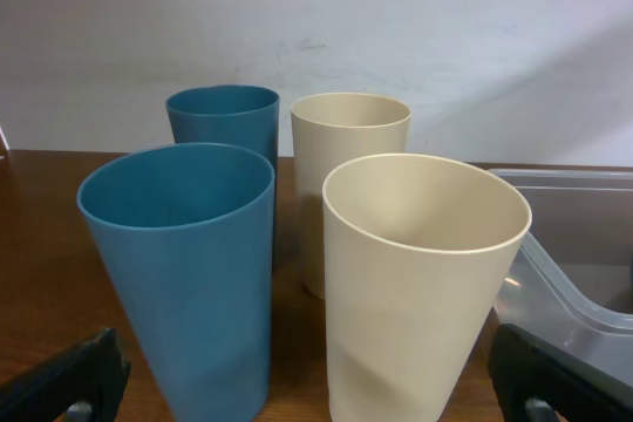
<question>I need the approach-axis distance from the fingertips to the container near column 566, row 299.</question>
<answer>0.105 metres</answer>
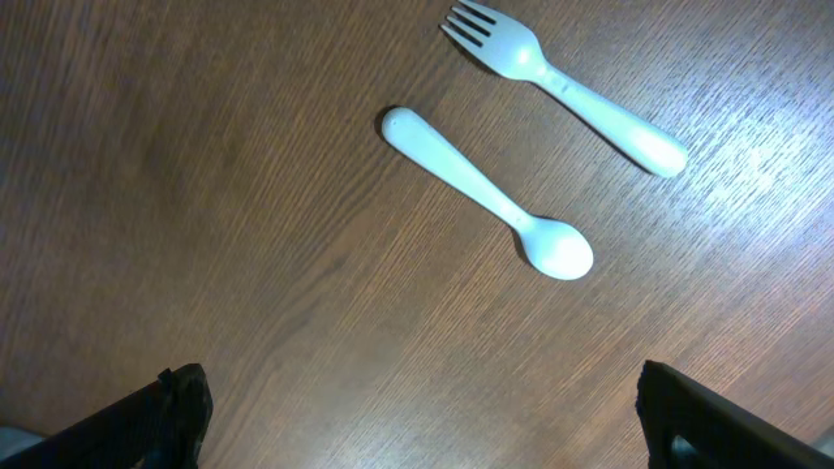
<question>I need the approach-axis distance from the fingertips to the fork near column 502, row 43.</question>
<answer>0.167 metres</answer>
